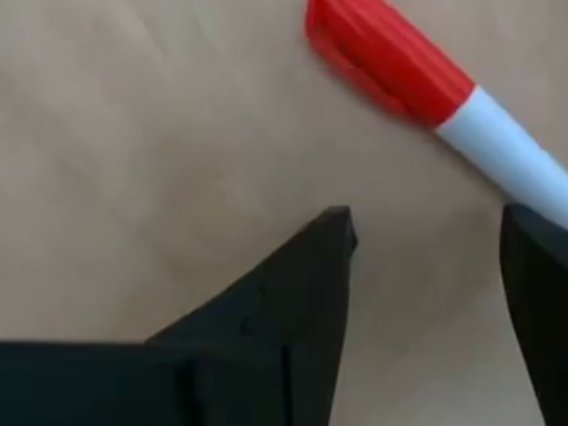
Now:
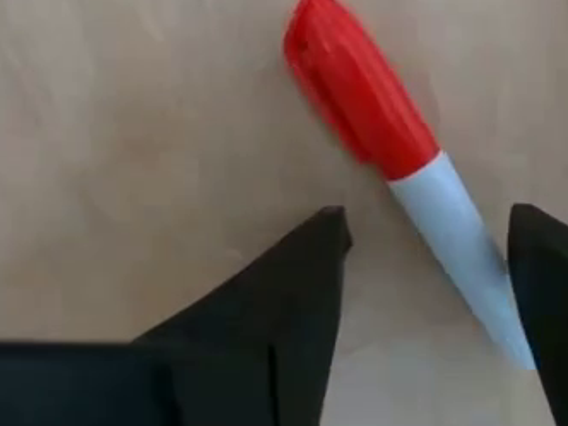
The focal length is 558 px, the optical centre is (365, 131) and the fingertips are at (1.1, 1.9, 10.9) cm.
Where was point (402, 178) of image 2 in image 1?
[446, 121]
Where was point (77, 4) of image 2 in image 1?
[95, 71]
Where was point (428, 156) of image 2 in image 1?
[465, 92]
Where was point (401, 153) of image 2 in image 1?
[439, 96]
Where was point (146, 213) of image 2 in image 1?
[216, 244]
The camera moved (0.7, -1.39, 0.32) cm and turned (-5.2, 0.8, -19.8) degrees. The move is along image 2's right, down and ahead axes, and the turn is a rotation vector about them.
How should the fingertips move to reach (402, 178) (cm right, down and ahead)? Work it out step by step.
Same point in image 1: (446, 121)
Lens distortion: small
With the camera's turn undone = (446, 121) rotated by (5.2, -0.8, 19.8) degrees = (446, 98)
Shift in y = 98 - 178 = -80 px
Pixels from centre = 98 - 131 = -33 px
Depth = (focal length * move down - pixels from centre * move ahead) / shift = (558 * (-1.39) - (-33) * 0.32) / (-80) = (-775.62 - (-10.56)) / (-80) = -765.06 / (-80) = 9.6 cm
Right of the camera = (x - centre x) * depth / focal length = (402 - 365) * 9.6 / 558 = 0.6 cm
Down from the camera = (y - centre y) * depth / focal length = (178 - 131) * 9.6 / 558 = 0.8 cm
From the fingertips = (right, down, depth) - fingertips = (0.6, 0.8, 9.6) - (1.1, 1.9, 10.9) = (-0.5, -1.1, -1.3) cm
Between the fingers? maybe
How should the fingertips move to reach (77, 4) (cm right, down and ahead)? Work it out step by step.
Same point in image 1: (95, 71)
Lens distortion: small
With the camera's turn undone = (95, 71) rotated by (5.2, -0.8, 19.8) degrees = (126, -73)
Shift in y = -73 - 4 = -77 px
Pixels from centre = -73 - 131 = -204 px
Depth = (focal length * move down - pixels from centre * move ahead) / shift = (558 * (-1.39) - (-204) * 0.32) / (-77) = (-775.62 - (-65.28)) / (-77) = -710.34 / (-77) = 9.2 cm
Right of the camera = (x - centre x) * depth / focal length = (77 - 365) * 9.2 / 558 = -4.7 cm
Down from the camera = (y - centre y) * depth / focal length = (4 - 131) * 9.2 / 558 = -2.1 cm
From the fingertips = (right, down, depth) - fingertips = (-4.7, -2.1, 9.2) - (1.1, 1.9, 10.9) = (-5.8, -4.0, -1.7) cm
Between the fingers? no
